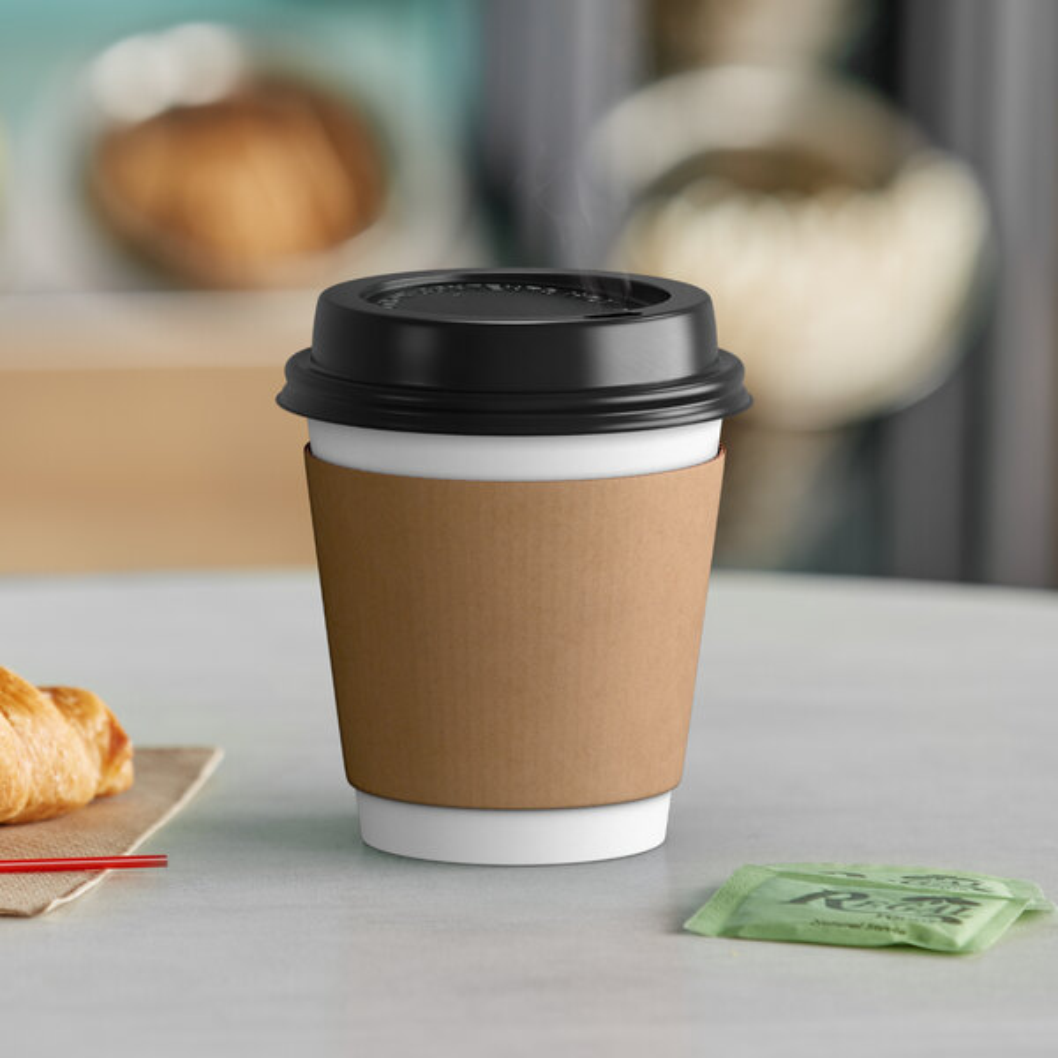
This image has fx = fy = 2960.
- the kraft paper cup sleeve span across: 7 centimeters.
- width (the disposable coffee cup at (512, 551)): 7 centimeters.
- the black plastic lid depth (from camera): 52 centimeters.
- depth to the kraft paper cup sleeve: 54 centimeters.
